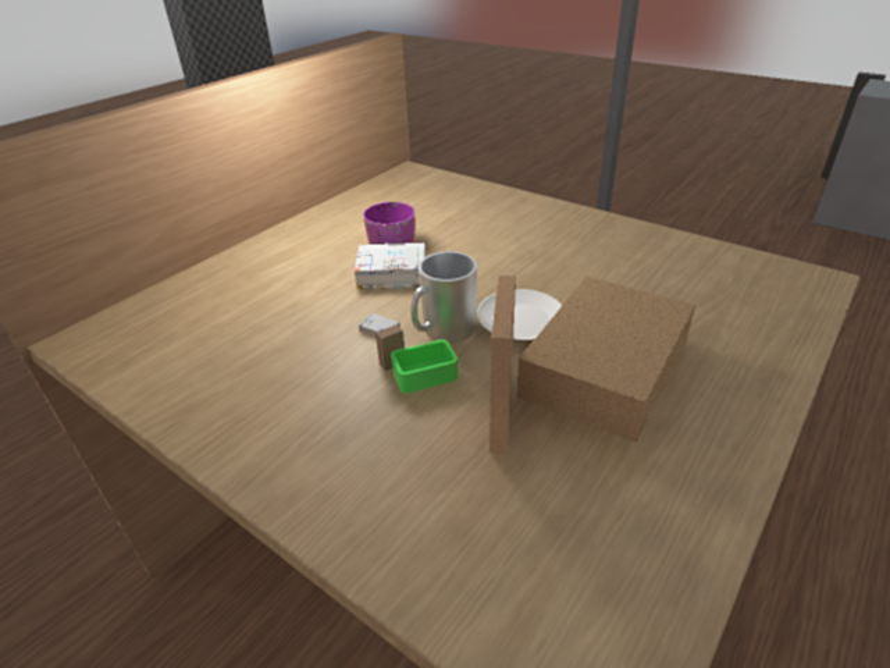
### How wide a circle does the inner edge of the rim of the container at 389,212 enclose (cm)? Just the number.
9.2

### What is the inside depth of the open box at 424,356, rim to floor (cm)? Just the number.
2.9

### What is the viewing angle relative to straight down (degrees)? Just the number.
53

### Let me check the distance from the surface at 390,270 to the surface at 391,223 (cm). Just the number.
19.4

